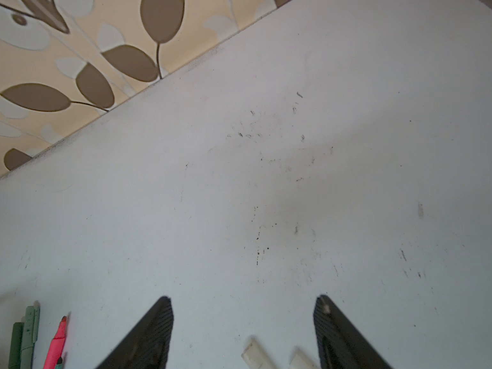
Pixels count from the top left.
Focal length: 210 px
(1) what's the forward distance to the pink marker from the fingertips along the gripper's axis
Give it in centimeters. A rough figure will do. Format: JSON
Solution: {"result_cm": 12}
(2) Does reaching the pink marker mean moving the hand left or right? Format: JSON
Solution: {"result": "left"}
